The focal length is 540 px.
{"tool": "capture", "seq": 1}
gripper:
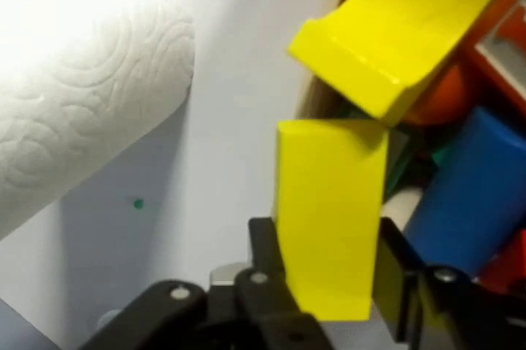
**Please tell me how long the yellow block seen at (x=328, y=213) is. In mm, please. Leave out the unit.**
64

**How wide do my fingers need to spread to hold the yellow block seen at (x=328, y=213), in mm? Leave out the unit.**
31

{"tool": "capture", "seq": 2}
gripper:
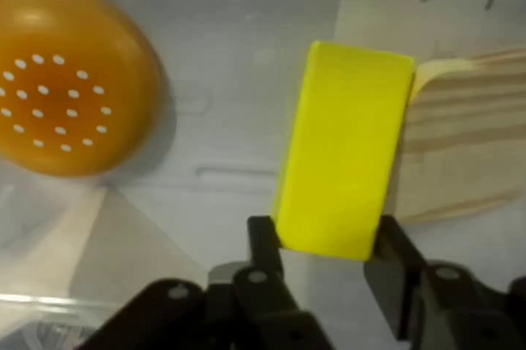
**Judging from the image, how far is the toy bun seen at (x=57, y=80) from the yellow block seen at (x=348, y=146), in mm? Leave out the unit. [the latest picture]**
95

